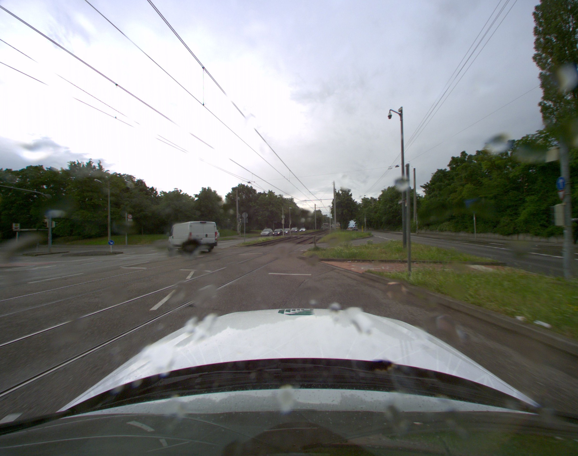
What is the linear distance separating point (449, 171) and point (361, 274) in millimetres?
31380

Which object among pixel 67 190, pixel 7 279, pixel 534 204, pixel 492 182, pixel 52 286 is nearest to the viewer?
pixel 52 286

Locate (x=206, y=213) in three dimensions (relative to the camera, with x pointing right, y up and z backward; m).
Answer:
(-16.32, 2.47, -40.86)

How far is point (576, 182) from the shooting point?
15.9 metres

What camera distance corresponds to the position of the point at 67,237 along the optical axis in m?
38.8

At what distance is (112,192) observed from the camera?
130 feet

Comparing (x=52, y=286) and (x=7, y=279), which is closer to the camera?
(x=52, y=286)

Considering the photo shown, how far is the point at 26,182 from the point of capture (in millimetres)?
38249

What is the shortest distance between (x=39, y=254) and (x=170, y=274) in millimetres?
22206

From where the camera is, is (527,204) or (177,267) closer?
(177,267)

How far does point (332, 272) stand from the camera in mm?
7268

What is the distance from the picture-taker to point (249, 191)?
188ft

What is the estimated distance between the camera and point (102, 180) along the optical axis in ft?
125

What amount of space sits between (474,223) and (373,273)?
81.3 ft

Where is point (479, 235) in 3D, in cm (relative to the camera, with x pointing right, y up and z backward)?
(2019, -98, -2345)

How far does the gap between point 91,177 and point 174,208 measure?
1689 cm

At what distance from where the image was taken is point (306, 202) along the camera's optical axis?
4600 centimetres

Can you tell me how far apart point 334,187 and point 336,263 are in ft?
125

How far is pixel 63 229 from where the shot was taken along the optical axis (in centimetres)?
3568

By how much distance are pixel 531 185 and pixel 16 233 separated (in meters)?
78.9

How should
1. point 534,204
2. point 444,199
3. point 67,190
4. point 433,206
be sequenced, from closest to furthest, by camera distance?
1. point 534,204
2. point 444,199
3. point 433,206
4. point 67,190

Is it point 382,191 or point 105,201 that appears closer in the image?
point 105,201

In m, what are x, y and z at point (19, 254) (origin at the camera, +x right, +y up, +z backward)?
(-27.82, -2.83, -21.99)
